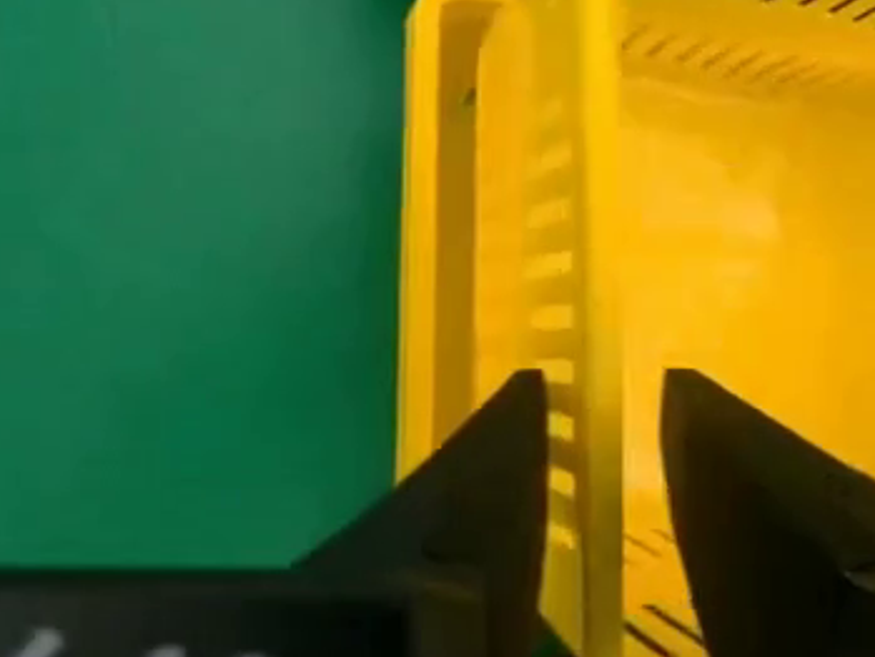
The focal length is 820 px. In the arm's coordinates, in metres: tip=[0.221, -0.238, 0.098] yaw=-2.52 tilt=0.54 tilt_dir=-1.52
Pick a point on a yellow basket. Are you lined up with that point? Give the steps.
Yellow basket: at (848, 211)
Going straight down, the gripper lands at: (440, 373)
Error right in the picture: about 0.090 m
Error up in the picture: about 0.039 m
Picture right, in the arm's axes = (cos(yaw), sin(yaw)) = (cos(-2.52), sin(-2.52)) = (-0.813, -0.582)
Picture up, in the arm's axes = (-sin(yaw), cos(yaw)) = (0.582, -0.813)
Move = error right * picture right + error up * picture up = 0.090 * (-0.813, -0.582) + 0.039 * (0.582, -0.813) = (-0.050, -0.084) m
Target = tip + move = (0.221, -0.238) + (-0.050, -0.084) = (0.171, -0.322) m
Length of the move = sqrt((-0.050)^2 + (-0.084)^2) = 0.098 m
Lined up (within 0.02 m)? 0.098 >= 0.02, so no
